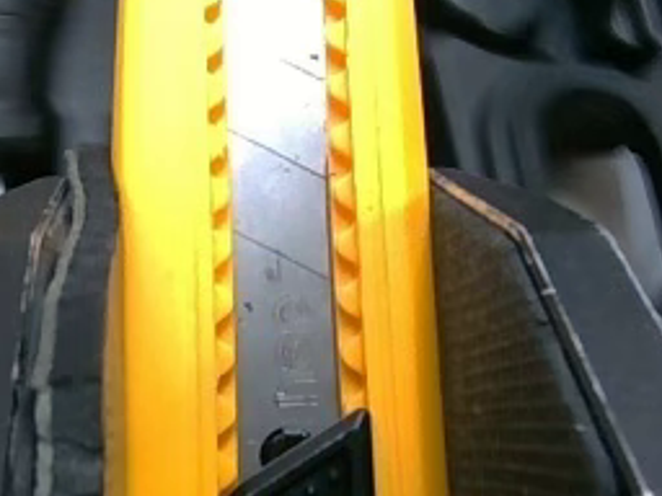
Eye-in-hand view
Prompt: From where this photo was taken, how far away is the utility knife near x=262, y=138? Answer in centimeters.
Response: 9.6 centimeters

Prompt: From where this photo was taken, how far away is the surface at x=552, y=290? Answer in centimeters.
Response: 7.0 centimeters

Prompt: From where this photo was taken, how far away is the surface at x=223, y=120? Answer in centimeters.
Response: 9.5 centimeters

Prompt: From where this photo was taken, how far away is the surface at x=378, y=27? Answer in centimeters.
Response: 9.9 centimeters

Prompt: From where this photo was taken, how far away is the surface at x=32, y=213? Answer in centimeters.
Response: 8.0 centimeters

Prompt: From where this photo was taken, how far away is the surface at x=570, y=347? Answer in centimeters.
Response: 6.7 centimeters

